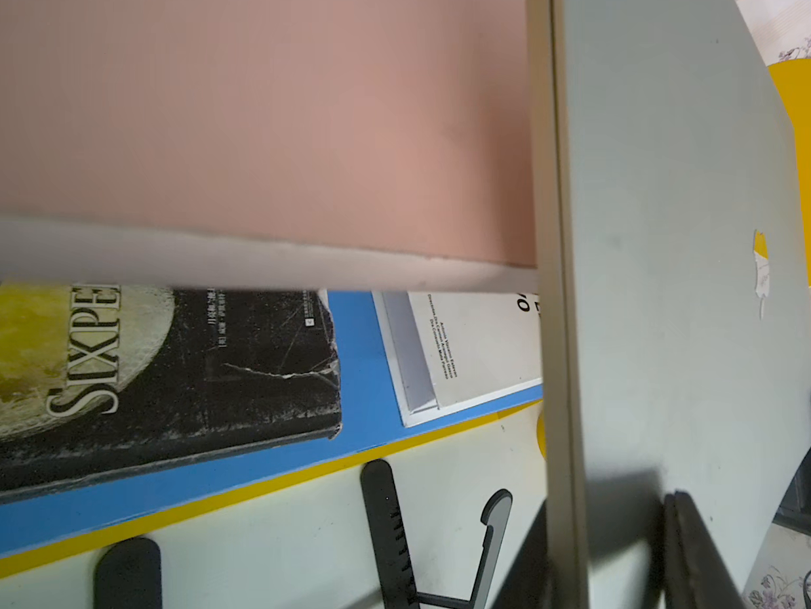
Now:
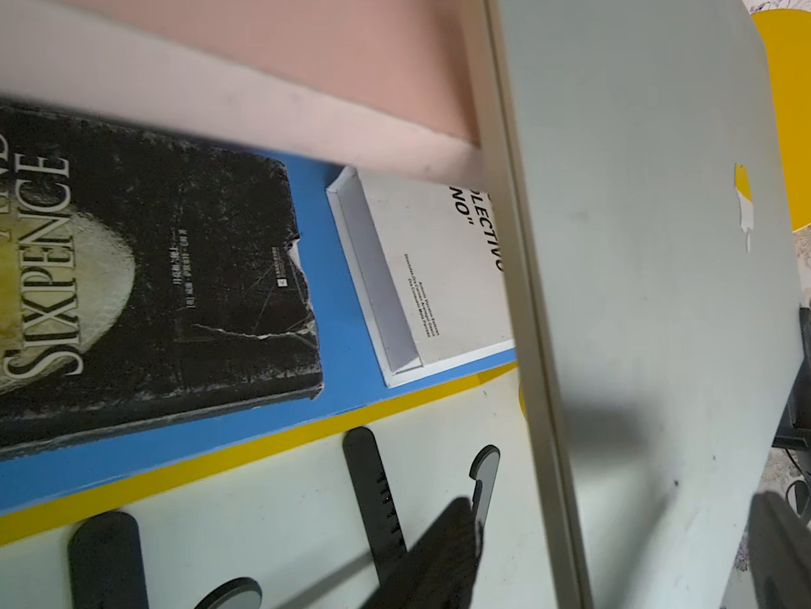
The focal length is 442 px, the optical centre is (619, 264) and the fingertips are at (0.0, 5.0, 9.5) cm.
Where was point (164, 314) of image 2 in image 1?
[197, 353]
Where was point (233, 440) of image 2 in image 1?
[252, 478]
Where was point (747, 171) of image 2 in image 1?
[765, 237]
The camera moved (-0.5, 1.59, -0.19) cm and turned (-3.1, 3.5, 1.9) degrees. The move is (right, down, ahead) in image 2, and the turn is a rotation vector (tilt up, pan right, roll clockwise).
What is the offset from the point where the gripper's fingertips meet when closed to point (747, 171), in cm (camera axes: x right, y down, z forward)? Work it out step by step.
Match in image 1: (765, 237)
Lens distortion: small, but non-square pixels can throw off triangulation
Depth ≈ 21.9 cm
Right of the camera ≈ 6.3 cm
Down from the camera ≈ -4.3 cm
Offset = (right, down, depth) - fingertips = (6.3, -4.3, 21.9) - (0.0, 5.0, 9.5) = (6.3, -9.3, 12.4) cm
Would the fingertips close on that exact spot? no
